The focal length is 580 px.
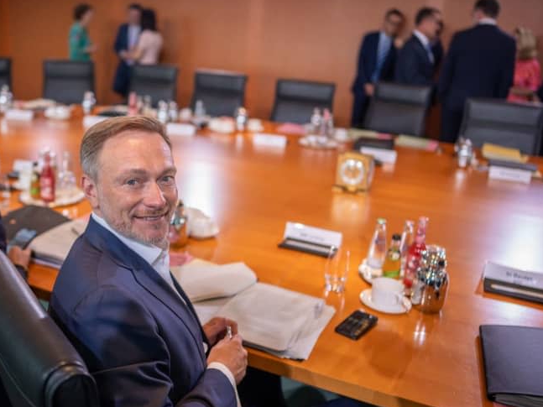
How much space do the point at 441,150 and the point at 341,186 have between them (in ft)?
4.72

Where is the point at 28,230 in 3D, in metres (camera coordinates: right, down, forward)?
(-0.84, 0.09, 2.01)

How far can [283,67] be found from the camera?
7.11 metres

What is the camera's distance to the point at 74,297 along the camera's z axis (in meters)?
1.09

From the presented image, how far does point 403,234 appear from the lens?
2.00 meters

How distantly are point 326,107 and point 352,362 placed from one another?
3.58 m

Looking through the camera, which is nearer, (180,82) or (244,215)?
(244,215)

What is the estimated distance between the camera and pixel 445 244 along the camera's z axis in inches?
89.8

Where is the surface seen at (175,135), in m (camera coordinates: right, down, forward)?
(-0.65, -0.46, 3.94)

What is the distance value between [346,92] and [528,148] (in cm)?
307

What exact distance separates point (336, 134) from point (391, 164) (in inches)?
26.4

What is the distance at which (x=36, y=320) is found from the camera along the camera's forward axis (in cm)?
88

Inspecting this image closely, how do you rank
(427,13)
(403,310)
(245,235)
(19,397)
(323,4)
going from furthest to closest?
(323,4) → (427,13) → (245,235) → (403,310) → (19,397)

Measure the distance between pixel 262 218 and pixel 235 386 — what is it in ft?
3.88

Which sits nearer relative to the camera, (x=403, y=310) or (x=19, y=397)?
(x=19, y=397)

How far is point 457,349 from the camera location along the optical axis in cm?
154

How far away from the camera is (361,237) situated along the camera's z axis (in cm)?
228

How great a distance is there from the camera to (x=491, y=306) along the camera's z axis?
5.89ft

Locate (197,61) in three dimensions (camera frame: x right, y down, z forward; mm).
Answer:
(-943, -1811, 7462)

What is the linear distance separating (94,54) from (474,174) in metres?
6.03

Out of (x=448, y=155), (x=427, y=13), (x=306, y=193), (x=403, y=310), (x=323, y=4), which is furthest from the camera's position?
(x=323, y=4)

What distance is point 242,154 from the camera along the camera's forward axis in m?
3.54
